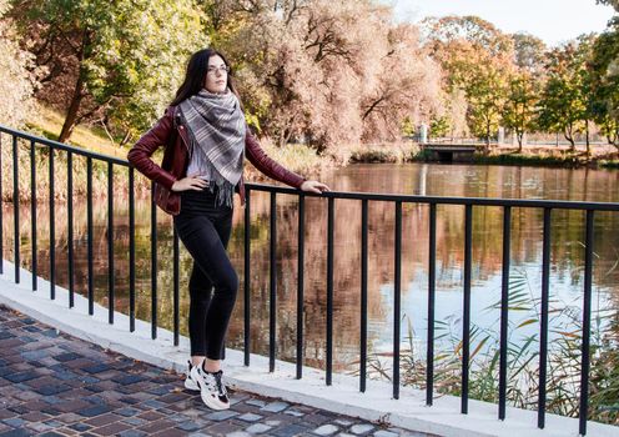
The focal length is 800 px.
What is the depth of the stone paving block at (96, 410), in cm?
345.7
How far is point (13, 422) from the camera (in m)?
3.268
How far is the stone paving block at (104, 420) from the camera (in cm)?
335.5
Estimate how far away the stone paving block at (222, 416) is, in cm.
347.9
